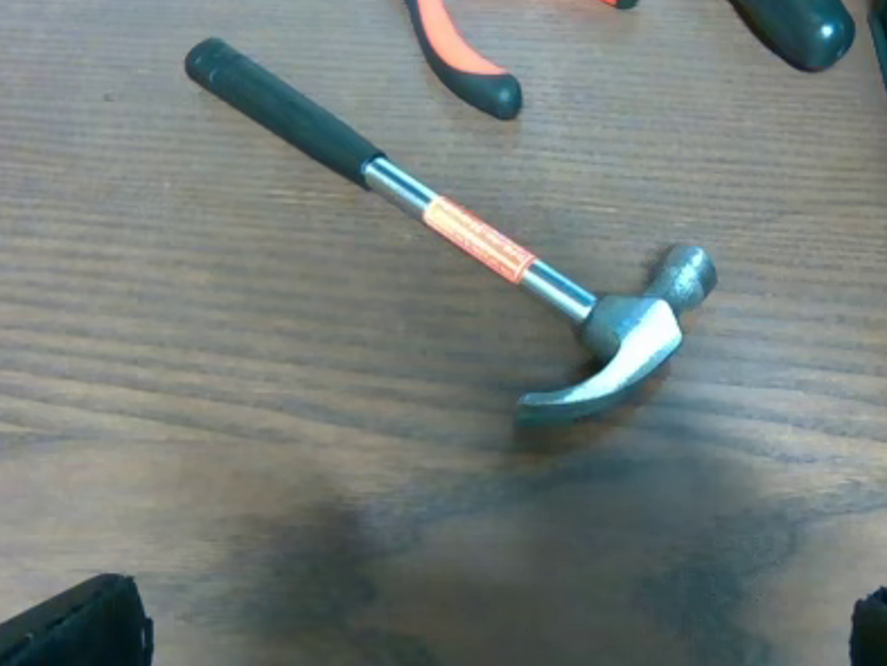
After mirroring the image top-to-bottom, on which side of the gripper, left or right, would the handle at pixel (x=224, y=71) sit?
Left.
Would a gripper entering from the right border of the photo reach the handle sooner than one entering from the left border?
No.
